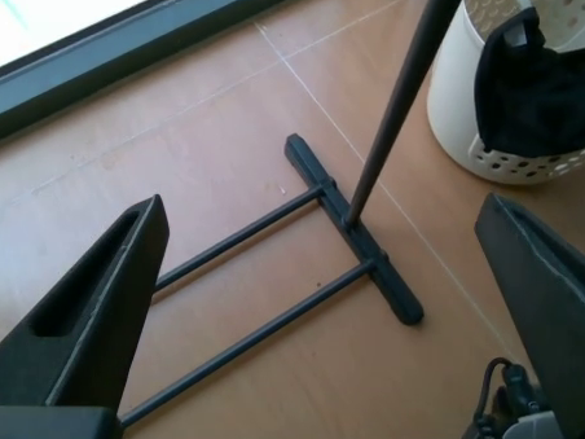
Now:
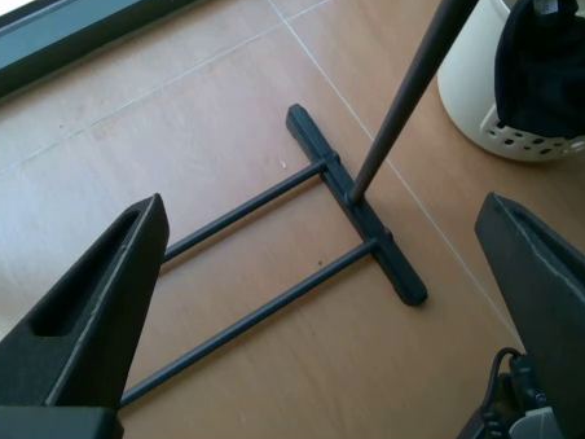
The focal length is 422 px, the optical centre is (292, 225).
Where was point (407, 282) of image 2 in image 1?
[403, 302]
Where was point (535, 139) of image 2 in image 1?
[519, 162]
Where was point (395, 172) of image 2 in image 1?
[389, 196]
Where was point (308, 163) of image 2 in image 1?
[306, 189]
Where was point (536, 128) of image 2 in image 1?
[516, 149]
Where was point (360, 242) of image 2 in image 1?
[357, 263]
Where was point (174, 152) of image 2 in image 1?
[178, 180]
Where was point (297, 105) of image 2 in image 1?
[295, 135]
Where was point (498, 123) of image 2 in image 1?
[485, 148]
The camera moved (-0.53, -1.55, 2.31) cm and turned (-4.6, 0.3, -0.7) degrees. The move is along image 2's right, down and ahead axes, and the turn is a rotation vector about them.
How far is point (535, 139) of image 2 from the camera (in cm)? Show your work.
Same point in image 1: (519, 162)
Lens distortion: small
Without the rotation = (519, 162) rotated by (4.6, -0.3, 0.7) degrees = (521, 130)
Shift in x = 521 - 535 = -14 px
Pixels from centre = 521 - 292 = 229 px
Depth = (focal length * move right - pixels from centre * move ahead) / shift = (422 * (-0.53) - 229 * 2.31) / (-14) = (-223.66 - 528.99) / (-14) = -752.65 / (-14) = 53.8 cm
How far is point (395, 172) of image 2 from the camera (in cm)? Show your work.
Same point in image 1: (389, 196)
Lens distortion: small
Without the rotation = (389, 196) rotated by (4.6, -0.3, 0.7) degrees = (388, 163)
Shift in y = 163 - 172 = -9 px, too small to triangulate
Depth: about 61.3 cm
